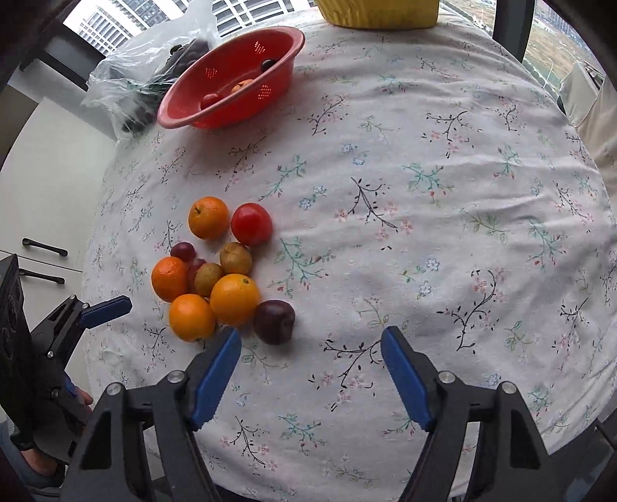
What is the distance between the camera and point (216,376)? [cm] roughly 8.1 centimetres
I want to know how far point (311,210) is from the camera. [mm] roughly 177 millimetres
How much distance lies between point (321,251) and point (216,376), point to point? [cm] roughly 11.2 centimetres
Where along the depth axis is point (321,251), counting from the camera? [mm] roughly 168 millimetres
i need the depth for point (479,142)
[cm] roughly 14.6 centimetres
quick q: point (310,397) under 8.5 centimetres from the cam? no
